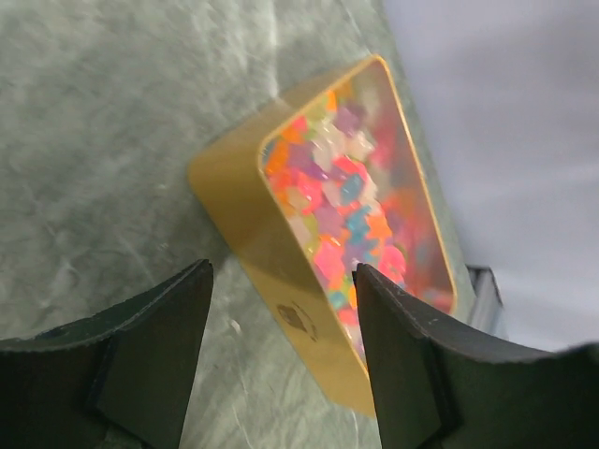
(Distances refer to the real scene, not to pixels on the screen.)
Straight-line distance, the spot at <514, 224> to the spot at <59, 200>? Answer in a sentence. The vector from the spot at <514, 224> to the spot at <59, 200> has a length of 451 millimeters.
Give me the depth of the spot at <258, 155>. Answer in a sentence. Judging by eye, the spot at <258, 155> is 135 millimeters from the camera.
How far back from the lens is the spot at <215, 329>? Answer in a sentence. The camera sees the spot at <215, 329> at a depth of 179 millimeters.
